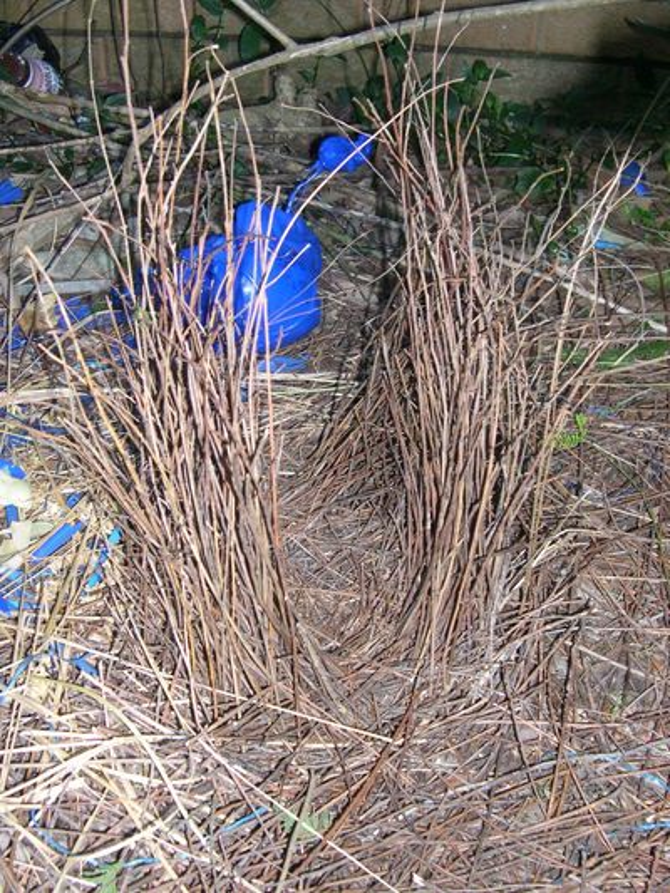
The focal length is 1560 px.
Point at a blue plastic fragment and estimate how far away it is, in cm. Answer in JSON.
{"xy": [59, 535], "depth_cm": 97.9}
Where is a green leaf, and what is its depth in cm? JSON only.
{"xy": [309, 823], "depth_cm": 82.9}
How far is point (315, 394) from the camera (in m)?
1.113
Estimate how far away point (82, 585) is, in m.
0.935
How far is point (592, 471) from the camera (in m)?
1.020
